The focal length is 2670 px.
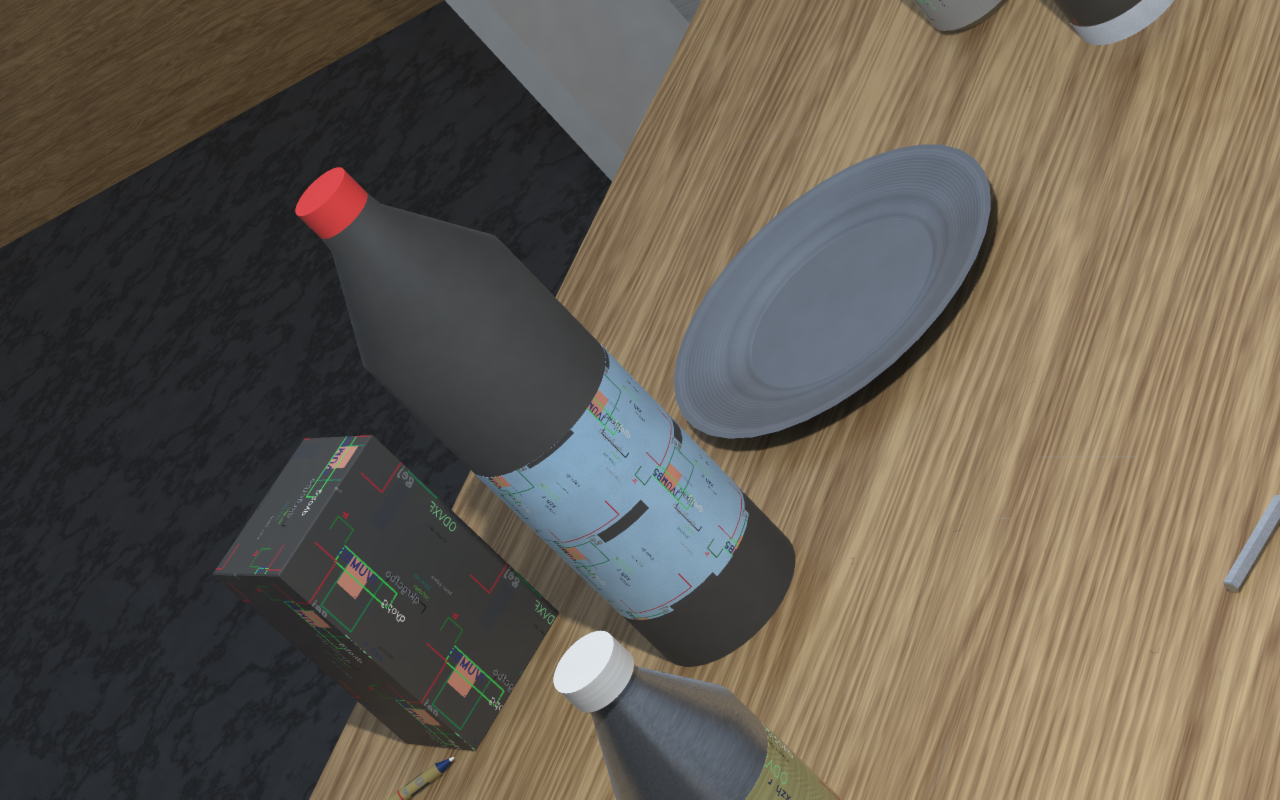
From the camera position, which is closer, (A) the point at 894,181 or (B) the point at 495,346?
(B) the point at 495,346

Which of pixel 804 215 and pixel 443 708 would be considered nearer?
pixel 443 708

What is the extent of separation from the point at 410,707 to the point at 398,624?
0.169 feet

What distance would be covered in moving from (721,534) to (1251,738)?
32.9 cm

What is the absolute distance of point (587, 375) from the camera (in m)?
1.267

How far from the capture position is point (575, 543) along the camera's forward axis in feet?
4.261

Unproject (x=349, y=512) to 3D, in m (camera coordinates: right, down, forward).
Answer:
(-0.150, 0.058, 1.383)

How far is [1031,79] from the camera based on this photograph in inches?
59.92

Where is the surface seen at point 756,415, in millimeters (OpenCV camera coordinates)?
(63, 8, 1447)

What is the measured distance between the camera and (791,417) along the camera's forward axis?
141.8 cm

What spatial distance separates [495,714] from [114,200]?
160.89 inches

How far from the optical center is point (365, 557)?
4.555 ft

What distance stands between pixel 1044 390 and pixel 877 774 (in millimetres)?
226

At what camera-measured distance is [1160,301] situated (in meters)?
1.300

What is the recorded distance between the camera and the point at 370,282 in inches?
48.34

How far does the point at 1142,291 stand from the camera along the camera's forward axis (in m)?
1.315

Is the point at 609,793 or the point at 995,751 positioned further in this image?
the point at 609,793
